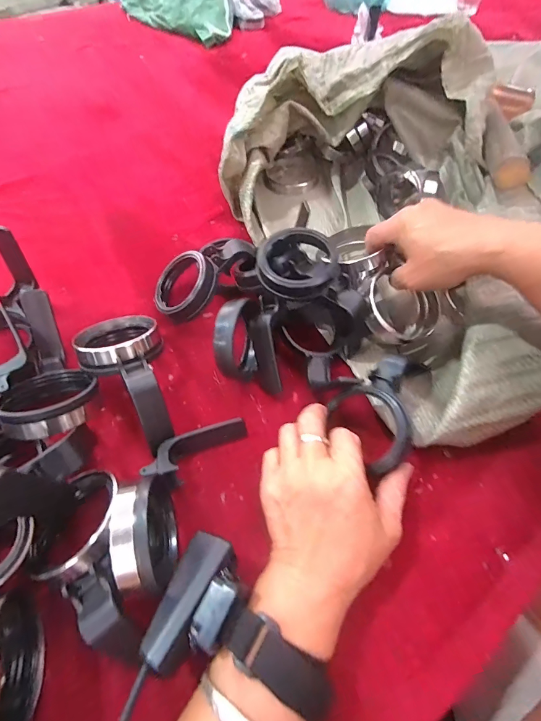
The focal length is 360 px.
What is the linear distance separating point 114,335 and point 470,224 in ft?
1.02

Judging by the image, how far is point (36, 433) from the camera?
265 millimetres

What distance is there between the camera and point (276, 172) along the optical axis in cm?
50.7

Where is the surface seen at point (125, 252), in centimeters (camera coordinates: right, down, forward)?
(-17.1, -12.7, 42.5)

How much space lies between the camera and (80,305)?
370mm

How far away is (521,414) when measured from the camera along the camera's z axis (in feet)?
0.94

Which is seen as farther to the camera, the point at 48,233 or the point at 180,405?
the point at 48,233

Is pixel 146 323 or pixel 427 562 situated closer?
pixel 427 562

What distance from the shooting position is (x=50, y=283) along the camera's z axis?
0.39m

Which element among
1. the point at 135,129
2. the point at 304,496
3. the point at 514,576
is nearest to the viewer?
the point at 304,496

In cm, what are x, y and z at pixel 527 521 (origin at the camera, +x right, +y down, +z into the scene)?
(20.4, 12.8, 28.6)

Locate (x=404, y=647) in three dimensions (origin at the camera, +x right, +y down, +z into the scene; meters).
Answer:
(0.089, 0.191, 0.239)

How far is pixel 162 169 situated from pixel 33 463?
439mm

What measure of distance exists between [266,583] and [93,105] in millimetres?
763

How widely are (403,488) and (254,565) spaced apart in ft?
0.40

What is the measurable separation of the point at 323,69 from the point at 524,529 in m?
0.54

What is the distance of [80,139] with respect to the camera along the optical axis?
0.56m

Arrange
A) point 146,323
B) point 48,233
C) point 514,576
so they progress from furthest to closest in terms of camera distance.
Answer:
1. point 48,233
2. point 146,323
3. point 514,576

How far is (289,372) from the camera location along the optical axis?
34.4cm

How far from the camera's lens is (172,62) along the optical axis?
71.0 cm

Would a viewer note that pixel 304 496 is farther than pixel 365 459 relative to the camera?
No

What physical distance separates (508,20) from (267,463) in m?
1.50

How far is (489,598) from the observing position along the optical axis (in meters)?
0.25
